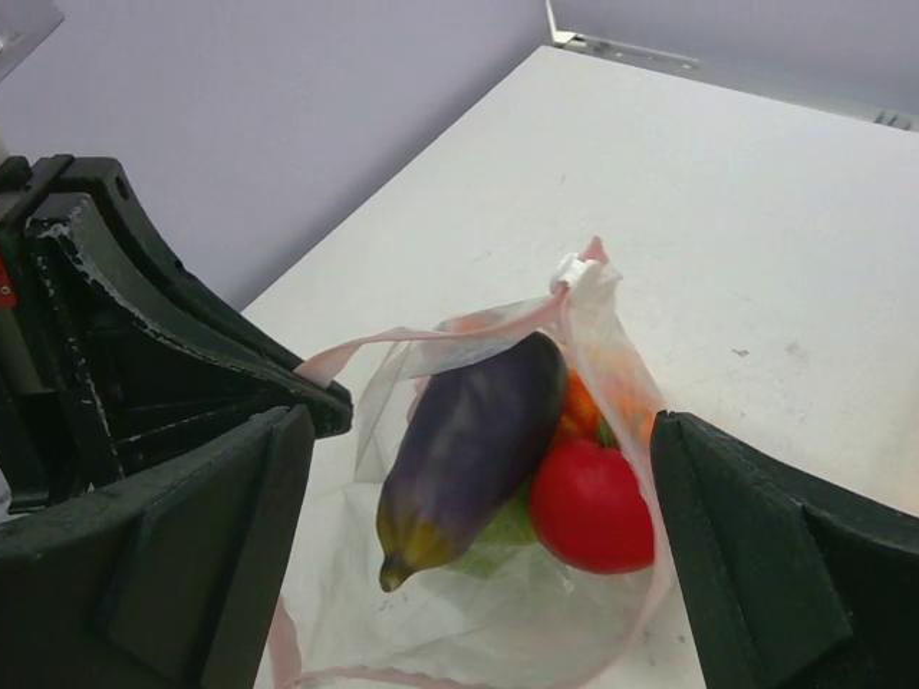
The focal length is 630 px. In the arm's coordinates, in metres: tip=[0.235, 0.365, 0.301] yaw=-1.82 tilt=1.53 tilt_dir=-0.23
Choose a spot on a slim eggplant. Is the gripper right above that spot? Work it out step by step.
Slim eggplant: at (486, 416)
Spot straight below the gripper: (629, 659)
Gap right in the picture: about -0.037 m
Gap up in the picture: about 0.077 m
Picture right, in the arm's axes = (cos(yaw), sin(yaw)) = (cos(-1.82), sin(-1.82)) = (-0.247, -0.969)
Picture up, in the arm's axes = (-sin(yaw), cos(yaw)) = (0.969, -0.247)
Move = gap right * picture right + gap up * picture up = -0.037 * (-0.247, -0.969) + 0.077 * (0.969, -0.247) = (0.084, 0.017) m
New position = tip + move = (0.235, 0.365) + (0.084, 0.017) = (0.319, 0.382) m
Length of the move = sqrt(0.084^2 + 0.017^2) = 0.086 m
Lined up (within 0.02 m)? 0.086 >= 0.02, so no
